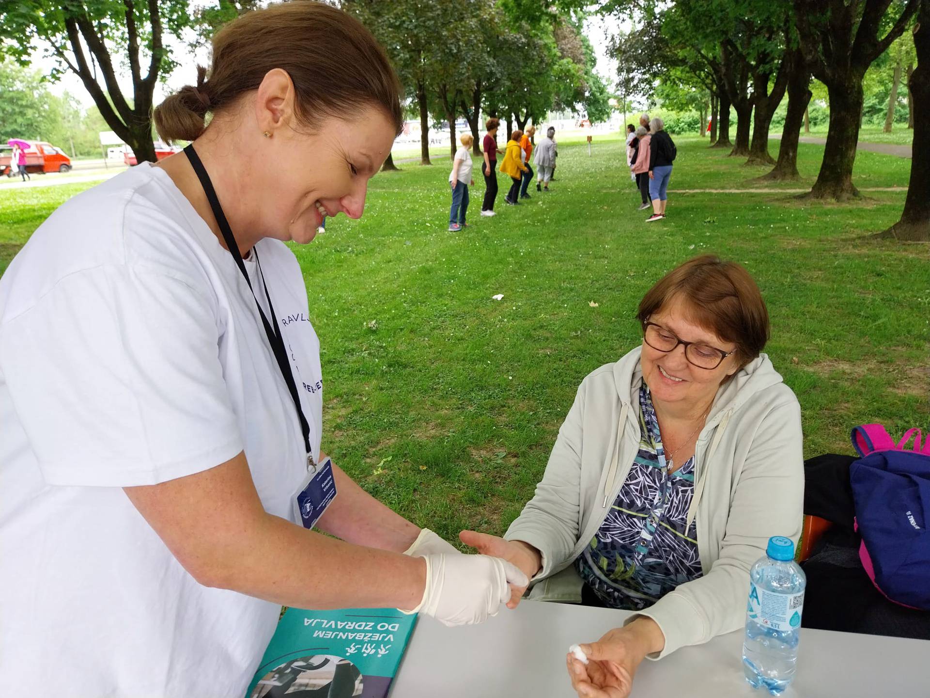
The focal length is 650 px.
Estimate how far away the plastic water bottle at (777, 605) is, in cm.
125.7
